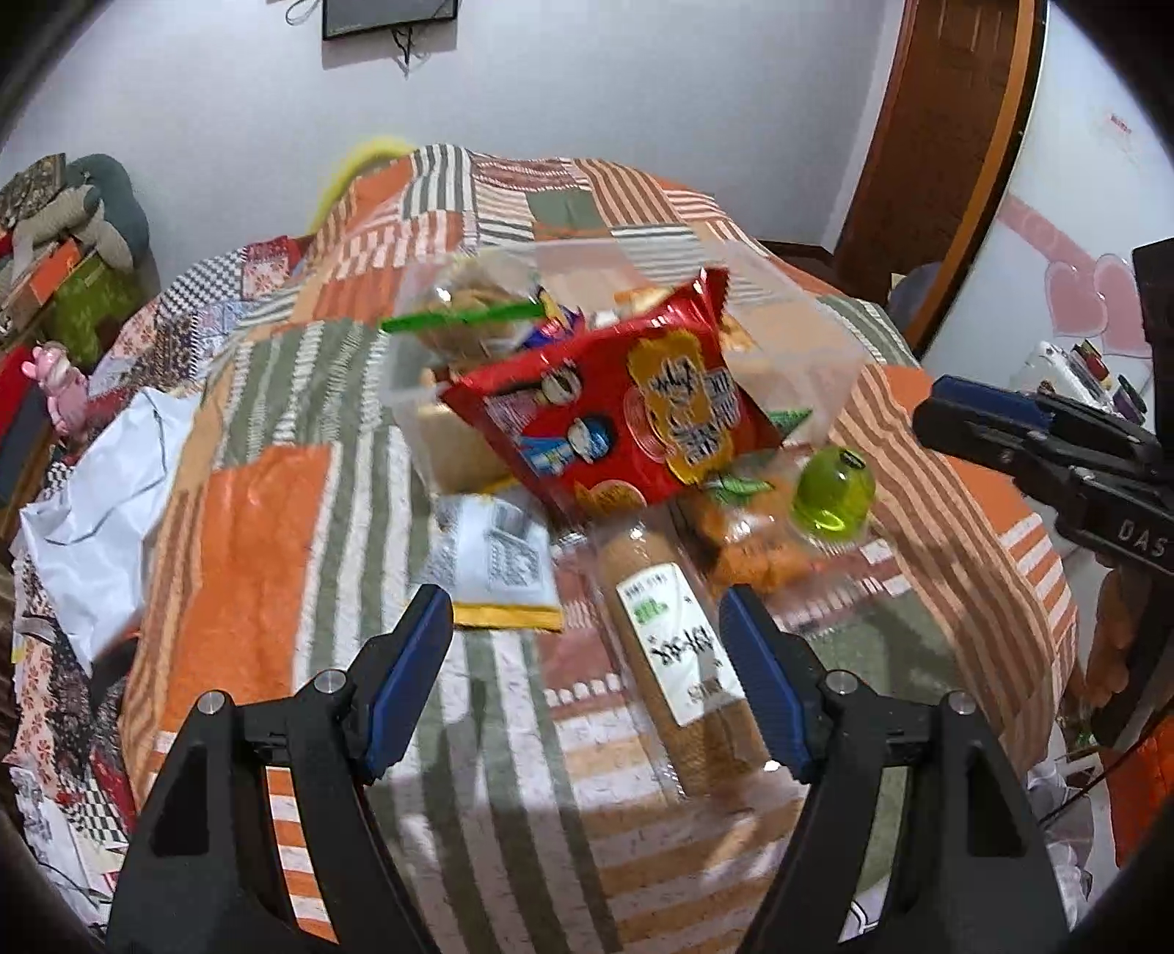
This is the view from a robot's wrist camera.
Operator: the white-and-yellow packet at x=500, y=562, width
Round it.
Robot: Approximately 5 centimetres.
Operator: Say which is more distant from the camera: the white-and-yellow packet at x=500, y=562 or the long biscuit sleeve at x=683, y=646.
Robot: The white-and-yellow packet is deeper.
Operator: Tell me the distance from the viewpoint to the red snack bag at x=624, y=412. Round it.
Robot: 17 centimetres, roughly.
